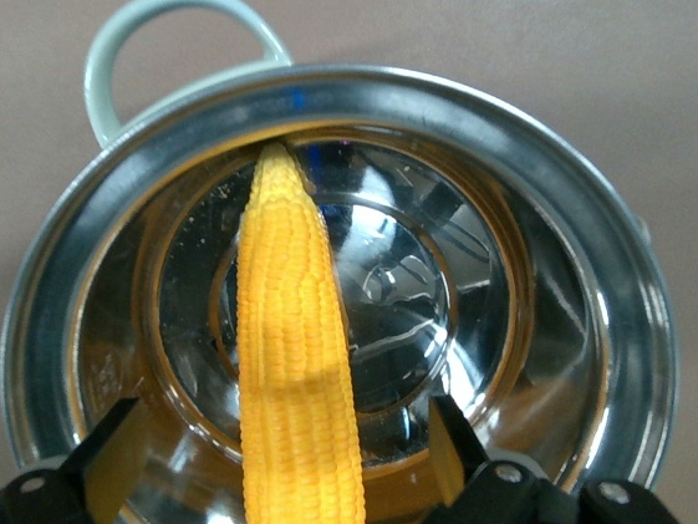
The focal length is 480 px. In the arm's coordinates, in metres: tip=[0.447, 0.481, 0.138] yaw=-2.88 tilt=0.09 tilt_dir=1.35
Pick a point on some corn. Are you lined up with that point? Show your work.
Corn: at (294, 349)
Going straight down, the gripper lands at: (290, 400)
Gap right in the picture ≈ 0.001 m
Gap up in the picture ≈ 0.017 m
Picture right, in the arm's axes = (cos(yaw), sin(yaw)) = (cos(-2.88), sin(-2.88)) = (-0.966, -0.259)
Picture up, in the arm's axes = (-sin(yaw), cos(yaw)) = (0.259, -0.966)
Move = gap right · picture right + gap up · picture up = 0.001 · (-0.966, -0.259) + 0.017 · (0.259, -0.966) = (0.003, -0.017) m
Goal = tip + move = (0.447, 0.481) + (0.003, -0.017) = (0.450, 0.464) m
Distance to move = √(0.003² + (-0.017)²) = 0.017 m
Lined up (within 0.02 m)? 0.017 < 0.02, so yes
